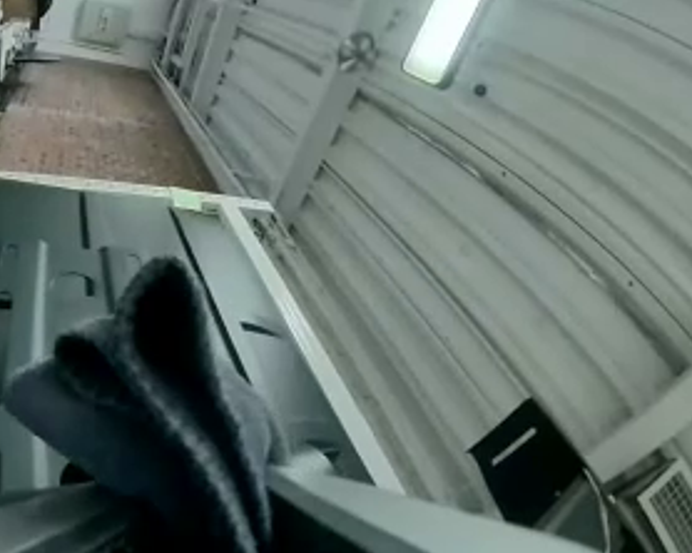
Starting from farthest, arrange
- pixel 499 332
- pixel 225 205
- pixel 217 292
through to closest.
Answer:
pixel 499 332 > pixel 225 205 > pixel 217 292

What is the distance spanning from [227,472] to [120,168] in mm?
2587

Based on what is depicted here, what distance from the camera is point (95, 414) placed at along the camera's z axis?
6.3cm

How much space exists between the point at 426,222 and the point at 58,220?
1.578 m

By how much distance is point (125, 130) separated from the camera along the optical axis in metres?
2.571

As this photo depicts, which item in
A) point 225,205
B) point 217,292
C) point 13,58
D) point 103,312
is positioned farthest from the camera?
point 13,58

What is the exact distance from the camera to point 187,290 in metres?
0.069

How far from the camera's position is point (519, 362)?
1419 mm

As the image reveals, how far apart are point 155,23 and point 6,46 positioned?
220.6 cm

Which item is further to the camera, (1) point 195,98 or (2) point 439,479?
(1) point 195,98

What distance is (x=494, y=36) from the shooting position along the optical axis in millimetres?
1484

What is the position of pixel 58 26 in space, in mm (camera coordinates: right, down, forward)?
(-3119, -3072, 3056)

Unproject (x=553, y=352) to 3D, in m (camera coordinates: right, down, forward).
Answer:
(0.748, 0.258, 1.334)

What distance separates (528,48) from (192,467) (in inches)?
70.52

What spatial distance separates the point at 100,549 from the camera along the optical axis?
5.2cm

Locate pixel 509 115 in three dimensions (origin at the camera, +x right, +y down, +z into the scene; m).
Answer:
(0.669, -0.622, 1.472)

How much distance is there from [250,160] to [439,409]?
2.304 m

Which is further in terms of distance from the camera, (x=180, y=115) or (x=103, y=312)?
(x=180, y=115)

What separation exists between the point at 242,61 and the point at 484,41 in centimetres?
235.6

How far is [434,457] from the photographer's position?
1603 mm

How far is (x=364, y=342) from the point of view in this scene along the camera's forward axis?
1.961 meters

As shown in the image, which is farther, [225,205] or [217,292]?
[225,205]

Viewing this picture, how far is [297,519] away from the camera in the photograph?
0.076 meters
